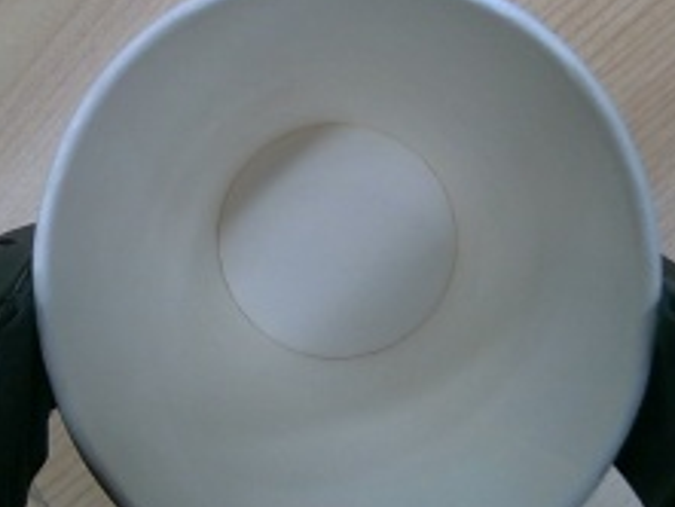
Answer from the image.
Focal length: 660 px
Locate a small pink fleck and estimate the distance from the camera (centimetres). no small pink fleck in view
Say the depth of the surface at <297, 349>. Round it. 15 cm
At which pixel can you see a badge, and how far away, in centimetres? no badge in view
How far is the surface at <22, 35> from the surface at <273, 303>? Round it. 9 cm
If I'm looking through this camera, how far away is the single paper cup near <346, 285>? Round it. 15 cm
